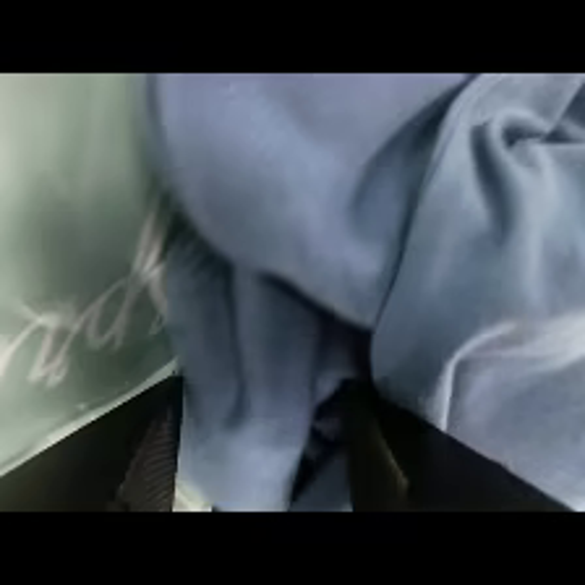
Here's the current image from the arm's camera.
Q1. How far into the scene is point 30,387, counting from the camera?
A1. Around 12.6cm.

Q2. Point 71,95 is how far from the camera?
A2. Somewhere near 10.5cm.

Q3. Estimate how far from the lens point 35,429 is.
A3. I'd estimate 13.1cm.

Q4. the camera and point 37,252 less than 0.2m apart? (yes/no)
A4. yes

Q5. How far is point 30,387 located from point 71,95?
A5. I get 5.8cm.

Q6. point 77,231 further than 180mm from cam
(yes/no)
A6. no

